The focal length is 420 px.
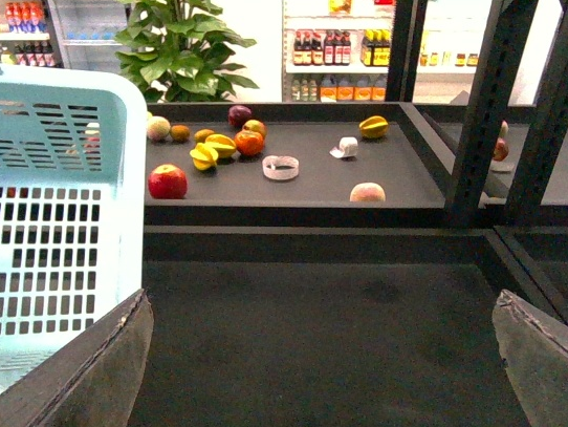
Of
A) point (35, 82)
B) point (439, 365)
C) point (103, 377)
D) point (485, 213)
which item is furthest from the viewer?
point (485, 213)

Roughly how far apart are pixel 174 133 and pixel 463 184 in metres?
0.919

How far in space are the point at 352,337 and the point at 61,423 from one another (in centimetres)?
63.6

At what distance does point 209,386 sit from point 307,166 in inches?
28.28

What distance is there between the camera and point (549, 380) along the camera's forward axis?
81mm

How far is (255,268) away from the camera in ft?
2.643

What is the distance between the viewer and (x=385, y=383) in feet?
1.950

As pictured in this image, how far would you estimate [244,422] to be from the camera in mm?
545

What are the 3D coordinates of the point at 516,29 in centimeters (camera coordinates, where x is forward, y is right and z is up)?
(65.0, 36.5, 28.9)

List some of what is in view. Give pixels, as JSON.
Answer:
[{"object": "raised dark shelf", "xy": [403, 173]}]

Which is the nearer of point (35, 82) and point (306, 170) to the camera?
point (35, 82)

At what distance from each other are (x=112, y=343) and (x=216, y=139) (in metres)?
1.177

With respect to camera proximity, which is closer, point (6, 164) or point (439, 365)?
point (6, 164)

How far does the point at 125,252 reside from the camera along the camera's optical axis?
1.044ft

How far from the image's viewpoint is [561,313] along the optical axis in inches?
24.67

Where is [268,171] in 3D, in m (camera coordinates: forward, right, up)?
(1.115, -0.041, 0.112)

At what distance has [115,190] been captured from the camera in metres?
0.501

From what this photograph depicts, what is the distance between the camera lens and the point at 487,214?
2.821 ft
